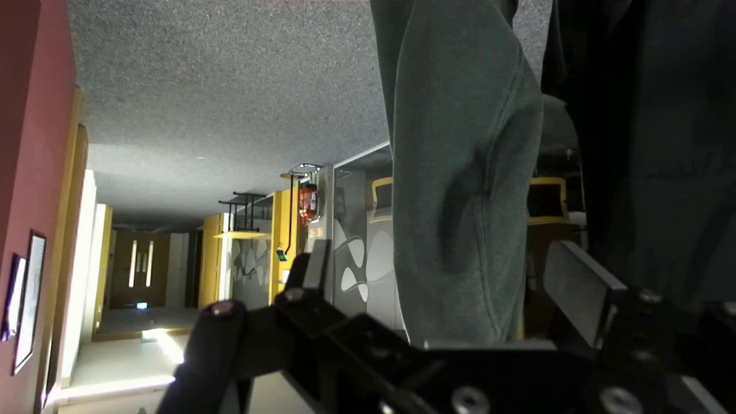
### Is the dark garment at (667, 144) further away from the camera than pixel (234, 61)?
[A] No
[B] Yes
A

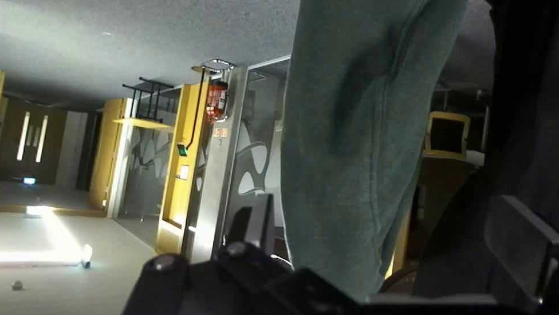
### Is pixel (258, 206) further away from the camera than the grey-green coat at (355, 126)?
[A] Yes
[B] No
B

